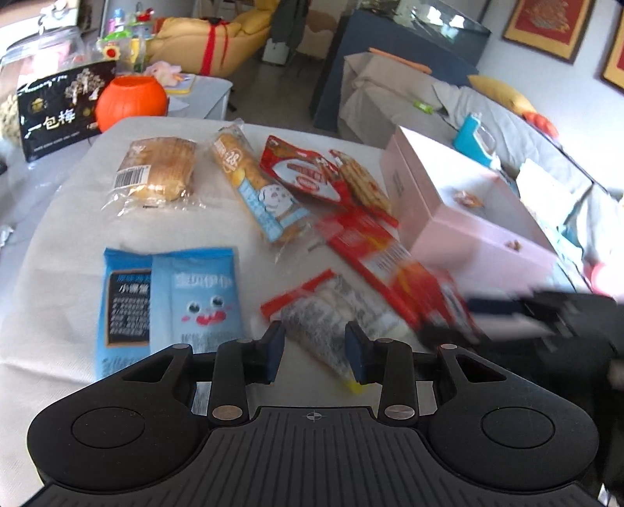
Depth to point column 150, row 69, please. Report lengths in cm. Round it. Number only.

66

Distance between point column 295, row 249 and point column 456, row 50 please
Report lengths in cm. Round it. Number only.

223

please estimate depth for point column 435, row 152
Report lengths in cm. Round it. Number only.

38

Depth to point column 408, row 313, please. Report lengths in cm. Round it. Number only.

20

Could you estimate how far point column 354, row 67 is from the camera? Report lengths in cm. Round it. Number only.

145

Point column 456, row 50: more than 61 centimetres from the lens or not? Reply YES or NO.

YES

